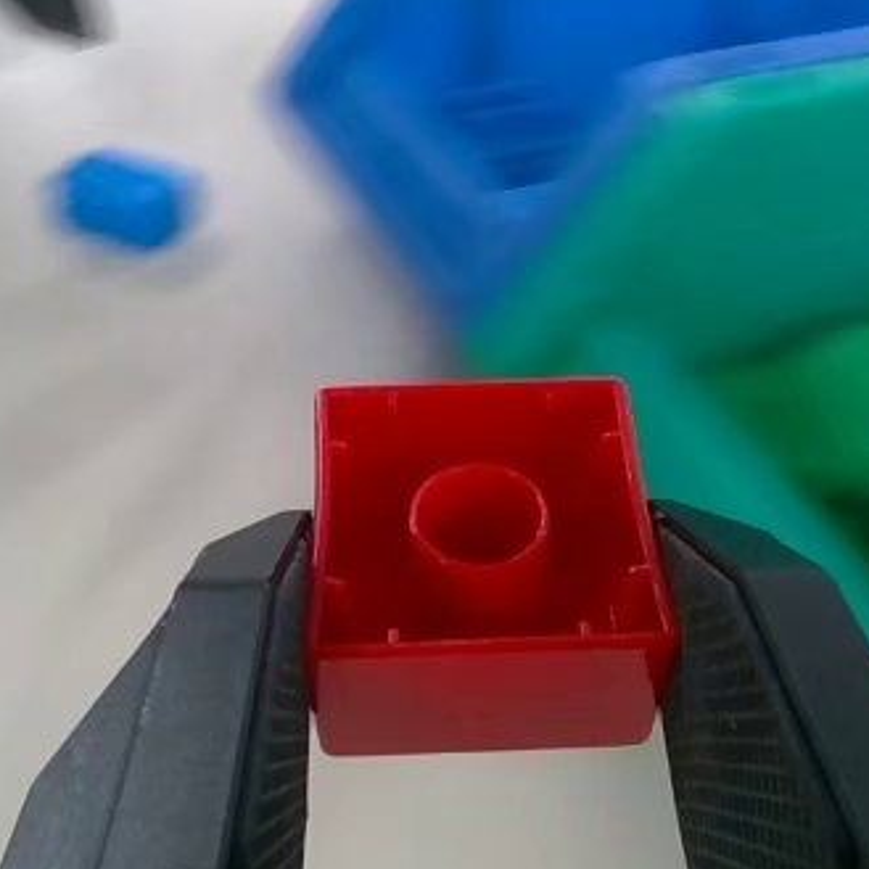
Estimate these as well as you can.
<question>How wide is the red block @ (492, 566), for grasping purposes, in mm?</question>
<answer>approx. 30 millimeters</answer>
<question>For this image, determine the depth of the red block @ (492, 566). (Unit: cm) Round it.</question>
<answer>approx. 9 centimeters</answer>
